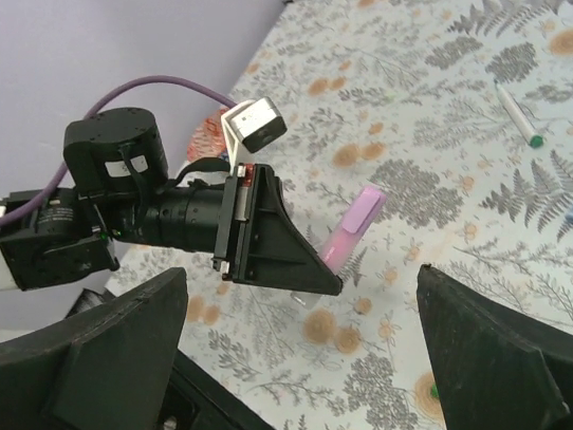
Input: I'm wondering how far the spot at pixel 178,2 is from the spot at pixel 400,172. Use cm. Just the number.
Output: 57.3
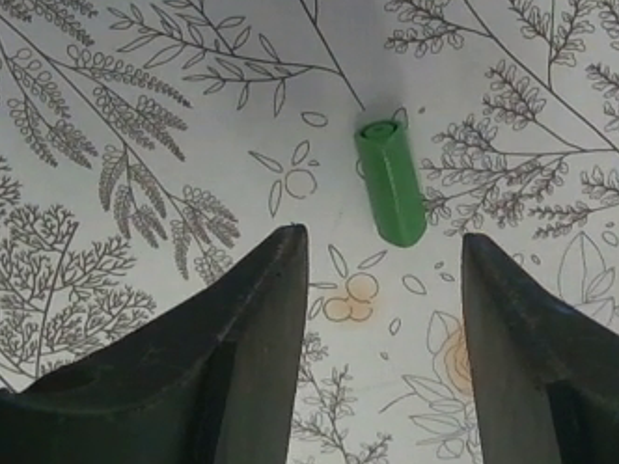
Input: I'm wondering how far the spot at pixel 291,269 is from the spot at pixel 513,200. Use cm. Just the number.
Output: 8.1
